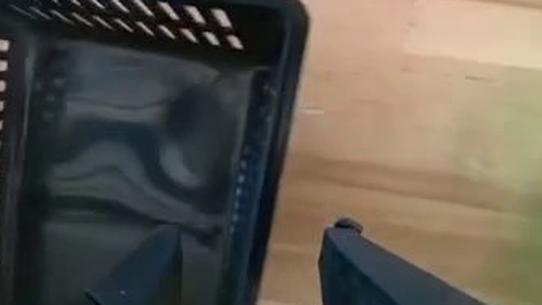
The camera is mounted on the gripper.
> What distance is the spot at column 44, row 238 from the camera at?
0.182 m
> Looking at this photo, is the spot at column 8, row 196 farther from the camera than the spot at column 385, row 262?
yes
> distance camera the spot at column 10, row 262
0.183 m
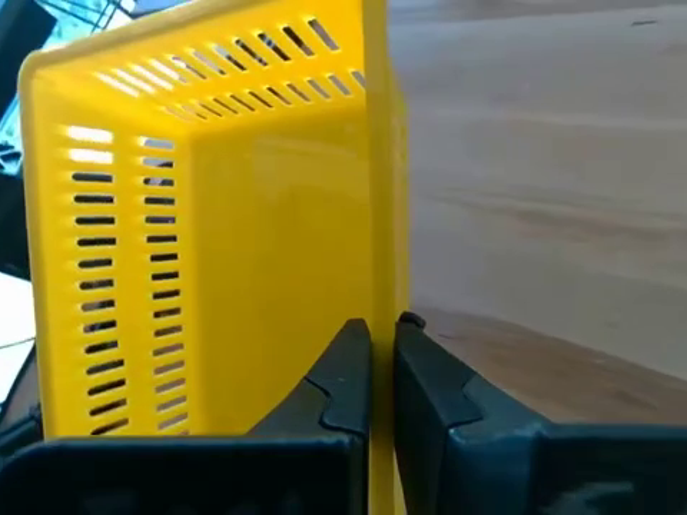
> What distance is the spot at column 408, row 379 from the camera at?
0.079 m
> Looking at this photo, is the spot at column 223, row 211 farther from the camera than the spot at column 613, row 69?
no
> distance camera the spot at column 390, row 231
0.101 m
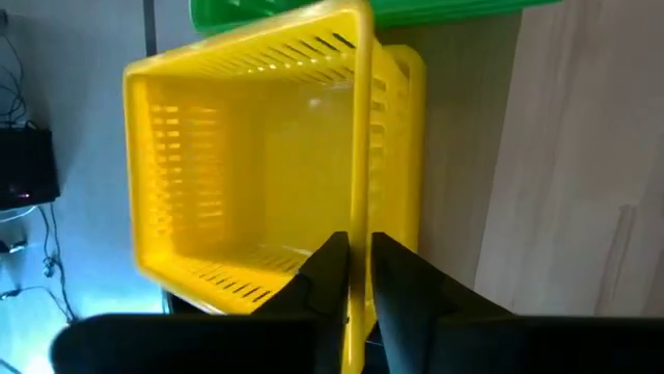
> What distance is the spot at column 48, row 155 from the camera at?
2.173 m
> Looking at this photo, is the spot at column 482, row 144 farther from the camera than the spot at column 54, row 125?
no
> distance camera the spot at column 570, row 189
0.287 m
